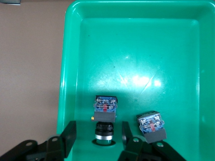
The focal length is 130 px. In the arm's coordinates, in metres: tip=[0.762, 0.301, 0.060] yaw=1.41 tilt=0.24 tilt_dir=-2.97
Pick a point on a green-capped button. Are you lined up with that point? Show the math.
Green-capped button: at (104, 132)
Spot straight below the gripper: (102, 123)
Offset right in the image: about 0.003 m
Offset up in the image: about -0.015 m
Image right, in the arm's axes = (cos(yaw), sin(yaw)) = (cos(1.41), sin(1.41)) = (0.160, 0.987)
Image up, in the arm's axes = (-sin(yaw), cos(yaw)) = (-0.987, 0.160)
Move = offset right * image right + offset up * image up = 0.003 * (0.160, 0.987) + (-0.015) * (-0.987, 0.160) = (0.015, 0.001) m
Goal = tip + move = (0.762, 0.301) + (0.015, 0.001) = (0.777, 0.302) m
Length of the move = sqrt(0.015^2 + 0.001^2) = 0.015 m
Lined up (within 0.02 m)? 0.015 < 0.02, so yes
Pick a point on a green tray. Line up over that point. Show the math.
Green tray: at (134, 50)
Spot straight below the gripper: (102, 123)
Offset right in the image: about 0.055 m
Offset up in the image: about 0.119 m
Image right, in the arm's axes = (cos(yaw), sin(yaw)) = (cos(1.41), sin(1.41)) = (0.160, 0.987)
Image up, in the arm's axes = (-sin(yaw), cos(yaw)) = (-0.987, 0.160)
Move = offset right * image right + offset up * image up = 0.055 * (0.160, 0.987) + 0.119 * (-0.987, 0.160) = (-0.109, 0.073) m
Goal = tip + move = (0.762, 0.301) + (-0.109, 0.073) = (0.653, 0.374) m
Length of the move = sqrt((-0.109)^2 + 0.073^2) = 0.131 m
Lined up to begin with (within 0.02 m)? 0.131 >= 0.02, so no
